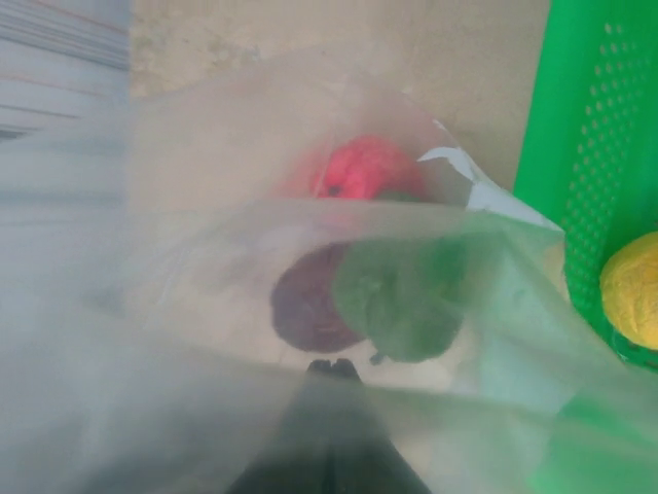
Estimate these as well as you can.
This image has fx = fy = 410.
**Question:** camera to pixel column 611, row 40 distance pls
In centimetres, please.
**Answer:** 15.1 centimetres

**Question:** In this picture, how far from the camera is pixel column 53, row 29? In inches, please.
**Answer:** 18.9 inches

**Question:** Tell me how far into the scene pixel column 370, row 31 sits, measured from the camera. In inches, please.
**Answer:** 11.6 inches

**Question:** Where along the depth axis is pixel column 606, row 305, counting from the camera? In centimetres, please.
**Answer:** 19.3 centimetres

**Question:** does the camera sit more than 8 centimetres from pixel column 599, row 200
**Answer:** Yes

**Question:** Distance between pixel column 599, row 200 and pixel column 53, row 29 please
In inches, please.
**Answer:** 23.1 inches

